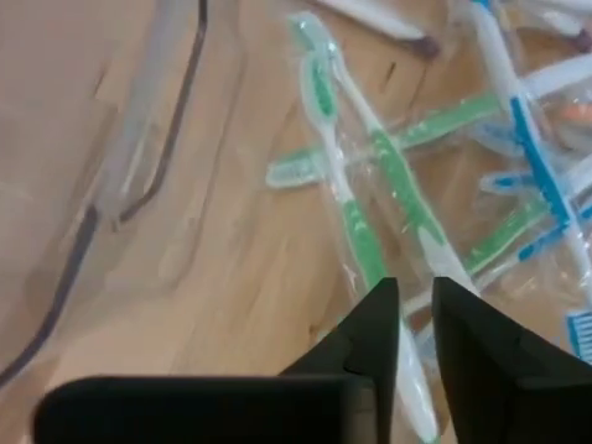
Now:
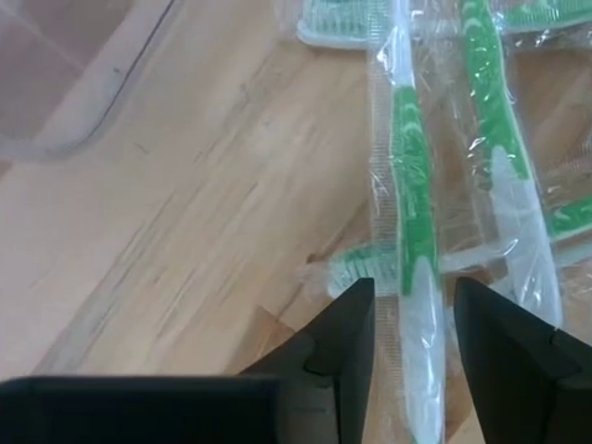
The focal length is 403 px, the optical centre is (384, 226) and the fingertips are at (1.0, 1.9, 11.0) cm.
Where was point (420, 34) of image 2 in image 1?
[348, 164]
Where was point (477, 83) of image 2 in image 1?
[395, 186]
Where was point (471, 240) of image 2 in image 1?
[418, 290]
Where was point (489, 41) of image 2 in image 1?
[395, 157]
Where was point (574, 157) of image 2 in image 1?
[469, 215]
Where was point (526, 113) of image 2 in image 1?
[431, 197]
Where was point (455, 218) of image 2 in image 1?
[404, 277]
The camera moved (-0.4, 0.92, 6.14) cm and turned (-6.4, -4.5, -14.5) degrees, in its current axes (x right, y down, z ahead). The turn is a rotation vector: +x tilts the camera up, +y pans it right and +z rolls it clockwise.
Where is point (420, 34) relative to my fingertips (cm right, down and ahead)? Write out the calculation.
Match in image 1: (348, 164)
Lens distortion: small
Without the rotation = (348, 164) rotated by (6.4, 4.5, 14.5) degrees = (402, 114)
Parallax in y = 114 − 34 = 80 px
Pixels from centre = 114 − 226 = -112 px
Depth = (focal length × move down − pixels from centre × move ahead) ÷ parallax = (403 × 0.92 − (-112) × 6.14) ÷ 80 = (370.76 − (-687.68)) ÷ 80 = 1058.44 ÷ 80 = 13.2 cm
Right of the camera = (x − centre x) × depth ÷ focal length = (420 − 384) × 13.2 ÷ 403 = 1.2 cm
Down from the camera = (y − centre y) × depth ÷ focal length = (34 − 226) × 13.2 ÷ 403 = -6.3 cm
Offset = (right, down, depth) − fingertips = (1.2, -6.3, 13.2) − (1.0, 1.9, 11.0) = (0.2, -8.2, 2.2) cm
Would closing now pinch that exact spot? no
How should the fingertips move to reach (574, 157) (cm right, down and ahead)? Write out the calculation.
Match in image 1: (469, 215)
Lens distortion: small
Without the rotation = (469, 215) rotated by (6.4, 4.5, 14.5) degrees = (509, 196)
Parallax in x = 509 − 574 = -65 px
Pixels from centre = 509 − 384 = 125 px
Depth = (focal length × move right − pixels from centre × move ahead) ÷ parallax = (403 × (-0.4) − 125 × 6.14) ÷ (-65) = (-161.2 − 767.5) ÷ (-65) = -928.7 ÷ (-65) = 14.3 cm
Right of the camera = (x − centre x) × depth ÷ focal length = (574 − 384) × 14.3 ÷ 403 = 6.7 cm
Down from the camera = (y − centre y) × depth ÷ focal length = (157 − 226) × 14.3 ÷ 403 = -2.4 cm
Offset = (right, down, depth) − fingertips = (6.7, -2.4, 14.3) − (1.0, 1.9, 11.0) = (5.7, -4.3, 3.3) cm
Would closing now pinch that exact spot? no
